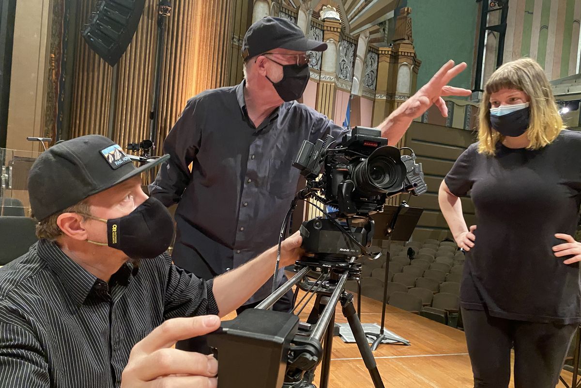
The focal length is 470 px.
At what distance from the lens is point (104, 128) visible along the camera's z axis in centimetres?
620

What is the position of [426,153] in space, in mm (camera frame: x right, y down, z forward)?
(3301, -967, 11359)

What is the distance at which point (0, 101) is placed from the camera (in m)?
5.22

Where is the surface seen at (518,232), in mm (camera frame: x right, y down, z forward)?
(753, 127, 1548)

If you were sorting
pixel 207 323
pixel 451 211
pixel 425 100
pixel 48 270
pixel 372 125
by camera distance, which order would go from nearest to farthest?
pixel 207 323
pixel 48 270
pixel 425 100
pixel 451 211
pixel 372 125

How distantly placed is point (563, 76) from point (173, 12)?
9.29 meters

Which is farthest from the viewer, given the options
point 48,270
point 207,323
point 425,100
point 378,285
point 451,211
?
point 378,285

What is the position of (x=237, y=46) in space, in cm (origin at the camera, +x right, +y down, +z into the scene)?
(-88, -244, 777)

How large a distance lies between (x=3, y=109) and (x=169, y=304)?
5.05 meters

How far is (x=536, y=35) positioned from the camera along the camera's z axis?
1146 centimetres

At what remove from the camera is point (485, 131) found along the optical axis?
1.72 metres

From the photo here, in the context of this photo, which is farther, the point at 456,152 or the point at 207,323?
the point at 456,152

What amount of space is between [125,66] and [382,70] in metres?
6.17

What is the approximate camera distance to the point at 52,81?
5621 millimetres

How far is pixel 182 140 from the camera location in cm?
169

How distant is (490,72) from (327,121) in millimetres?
11817

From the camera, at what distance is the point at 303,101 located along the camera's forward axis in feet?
29.1

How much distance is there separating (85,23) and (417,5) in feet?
27.2

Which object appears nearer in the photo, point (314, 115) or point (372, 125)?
point (314, 115)

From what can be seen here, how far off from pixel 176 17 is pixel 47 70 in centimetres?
189

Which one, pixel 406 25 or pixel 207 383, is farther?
pixel 406 25

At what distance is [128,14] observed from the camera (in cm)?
588

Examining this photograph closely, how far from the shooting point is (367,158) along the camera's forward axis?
1.14 metres
